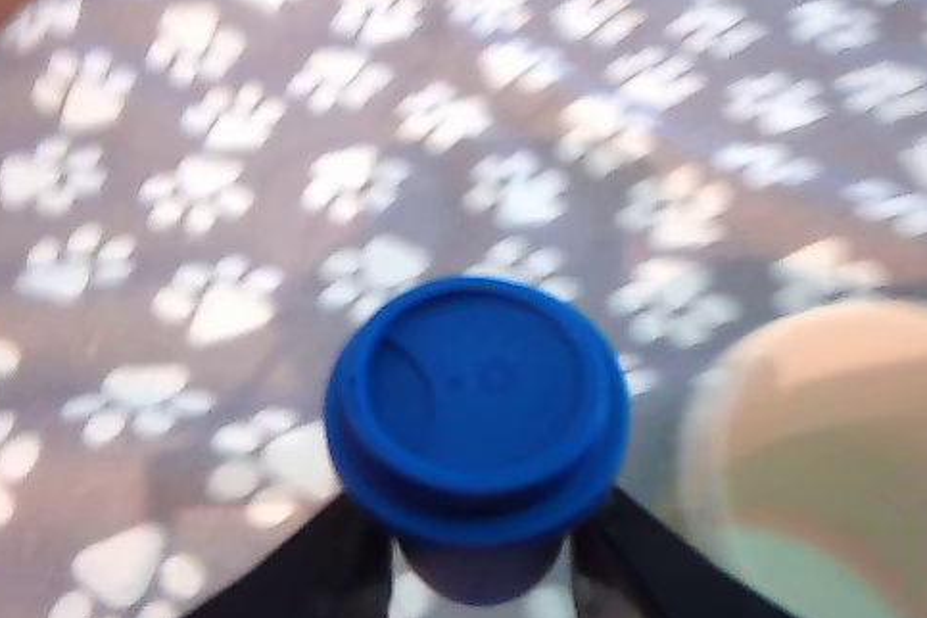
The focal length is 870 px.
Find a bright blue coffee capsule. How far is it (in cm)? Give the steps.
Pixel: (478, 411)
Edges: (372, 314), (578, 521)
Size in the image = √((578 - 372)² + (521 - 314)²) = 292 px
True size ≈ 3.3 cm
Depth = focal length × true size / size in the image = 870 × 3.3 / 292 = 9.8 cm
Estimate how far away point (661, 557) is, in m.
0.098
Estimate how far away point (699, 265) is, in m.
0.272
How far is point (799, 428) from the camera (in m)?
0.189
